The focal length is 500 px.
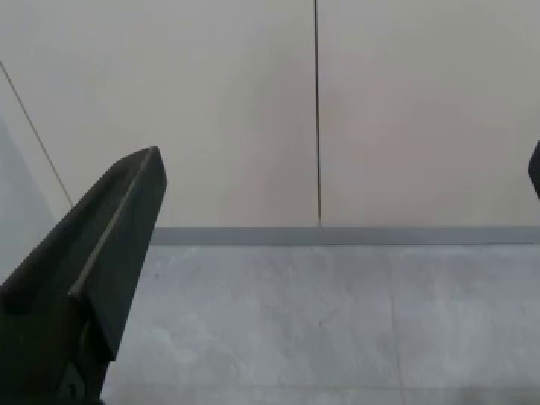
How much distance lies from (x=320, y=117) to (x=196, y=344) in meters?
0.45

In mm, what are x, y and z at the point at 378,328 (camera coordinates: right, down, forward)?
(187, 217, 851)

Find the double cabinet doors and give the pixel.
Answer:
(318,55)

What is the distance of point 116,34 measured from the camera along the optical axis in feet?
2.00

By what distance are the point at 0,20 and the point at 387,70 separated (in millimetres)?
472

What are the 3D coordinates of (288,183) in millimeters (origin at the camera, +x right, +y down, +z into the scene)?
(29, -30, 780)

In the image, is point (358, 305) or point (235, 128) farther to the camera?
point (358, 305)

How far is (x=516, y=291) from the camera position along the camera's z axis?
862 mm

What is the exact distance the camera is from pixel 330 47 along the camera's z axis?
59.8 cm

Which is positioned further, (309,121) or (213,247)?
(213,247)

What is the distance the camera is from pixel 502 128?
2.190 feet

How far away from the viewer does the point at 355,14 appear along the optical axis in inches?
22.19

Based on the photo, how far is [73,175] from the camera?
79.6 centimetres

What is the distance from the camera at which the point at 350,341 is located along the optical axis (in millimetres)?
840

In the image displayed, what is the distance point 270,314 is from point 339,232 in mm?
203

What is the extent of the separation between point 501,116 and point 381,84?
178mm

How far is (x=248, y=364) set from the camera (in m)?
0.83

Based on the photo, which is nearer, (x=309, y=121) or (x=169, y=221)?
(x=309, y=121)
